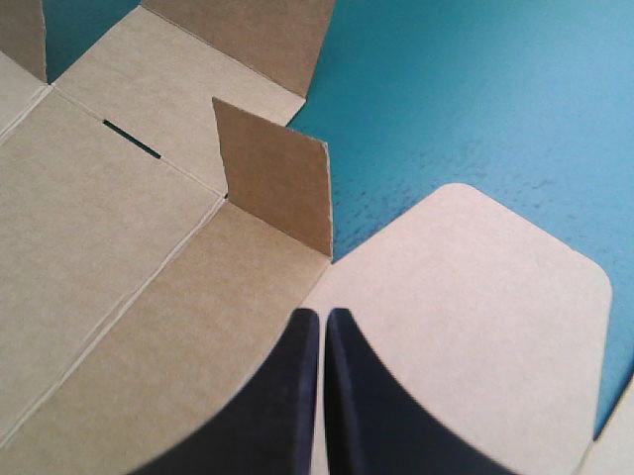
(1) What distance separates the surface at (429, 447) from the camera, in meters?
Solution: 0.066 meters
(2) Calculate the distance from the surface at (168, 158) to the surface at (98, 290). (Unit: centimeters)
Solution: 10.6 centimeters
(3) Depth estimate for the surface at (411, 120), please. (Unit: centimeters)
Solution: 37.8 centimeters
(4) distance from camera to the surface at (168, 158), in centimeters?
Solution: 36.7 centimeters
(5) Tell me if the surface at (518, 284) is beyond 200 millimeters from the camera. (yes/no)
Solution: Yes
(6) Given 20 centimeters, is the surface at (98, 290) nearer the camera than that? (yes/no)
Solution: No
